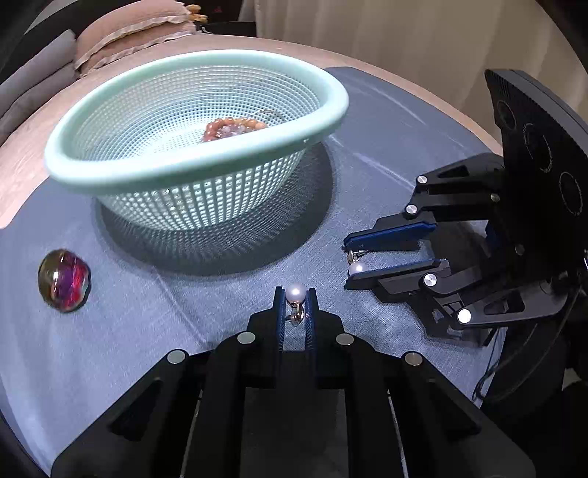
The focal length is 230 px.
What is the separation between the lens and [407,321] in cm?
12.1

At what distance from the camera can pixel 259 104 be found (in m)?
0.184

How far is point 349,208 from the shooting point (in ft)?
0.541

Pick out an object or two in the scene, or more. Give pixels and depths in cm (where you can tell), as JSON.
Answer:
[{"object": "blue cloth", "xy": [368, 147], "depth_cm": 21.3}, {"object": "red-purple glass gem", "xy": [63, 280]}, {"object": "mint mesh basket", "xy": [330, 99]}, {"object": "pearl earring", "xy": [296, 293], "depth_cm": 12.0}]

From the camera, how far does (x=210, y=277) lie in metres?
0.121

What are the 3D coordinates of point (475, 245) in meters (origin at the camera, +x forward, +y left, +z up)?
(0.163, -0.173, -0.006)

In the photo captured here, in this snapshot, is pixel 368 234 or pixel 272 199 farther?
pixel 272 199

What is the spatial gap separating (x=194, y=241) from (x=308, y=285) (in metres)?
0.074

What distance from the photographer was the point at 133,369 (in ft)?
0.272

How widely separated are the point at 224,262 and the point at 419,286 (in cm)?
11.1

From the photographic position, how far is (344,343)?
77 mm

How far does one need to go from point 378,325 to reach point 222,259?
99mm

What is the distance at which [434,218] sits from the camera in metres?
0.116

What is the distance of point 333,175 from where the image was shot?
182mm

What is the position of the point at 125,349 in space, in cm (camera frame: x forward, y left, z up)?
(8.8, 9.2, -6.0)

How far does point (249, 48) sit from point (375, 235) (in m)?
0.646

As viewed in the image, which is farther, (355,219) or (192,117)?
(192,117)

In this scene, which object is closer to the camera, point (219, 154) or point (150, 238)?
point (219, 154)
